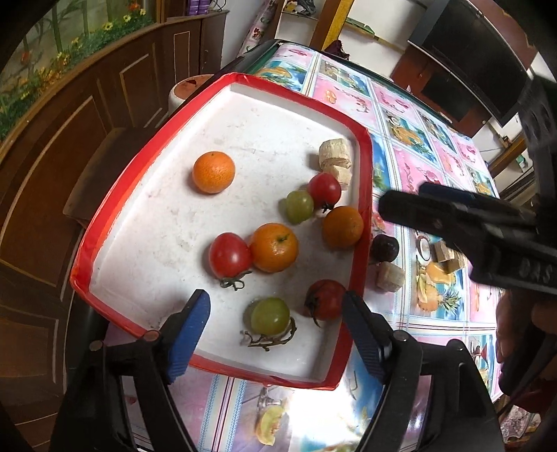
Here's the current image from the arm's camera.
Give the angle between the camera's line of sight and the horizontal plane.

61°

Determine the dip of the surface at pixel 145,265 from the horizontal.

2°

